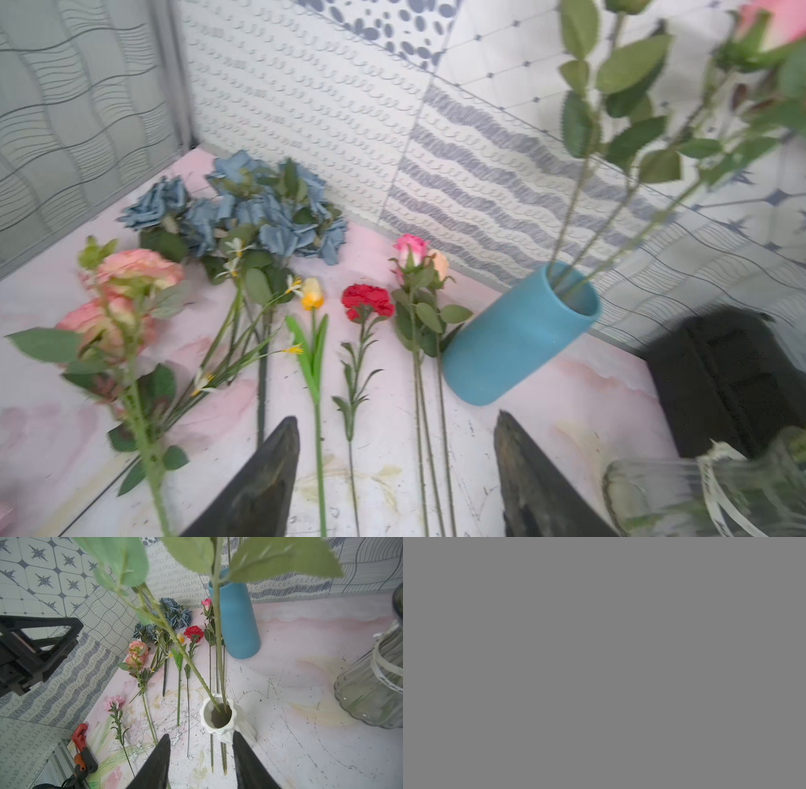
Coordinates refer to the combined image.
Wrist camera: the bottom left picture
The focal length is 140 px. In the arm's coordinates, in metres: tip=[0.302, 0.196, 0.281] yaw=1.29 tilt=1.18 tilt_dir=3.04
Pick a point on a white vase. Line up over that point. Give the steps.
White vase: at (243, 727)
Where the gripper would land: (252, 769)
Gap right in the picture ≈ 0.015 m, ignoring height (the point only appears left of the landing spot because of the viewpoint)
Gap up in the picture ≈ 0.040 m
Picture right, in the arm's axes = (cos(yaw), sin(yaw)) = (cos(1.29), sin(1.29)) = (0.277, 0.961)
Picture up, in the arm's axes = (-sin(yaw), cos(yaw)) = (-0.961, 0.277)
Move = gap right × picture right + gap up × picture up = 0.015 × (0.277, 0.961) + 0.040 × (-0.961, 0.277) = (-0.034, 0.025) m
Target = tip + move = (0.302, 0.196) + (-0.034, 0.025) = (0.268, 0.221) m
Distance to move = √((-0.034)² + 0.025²) = 0.042 m
Already lined up (within 0.02 m)? 0.042 ≥ 0.02, so no
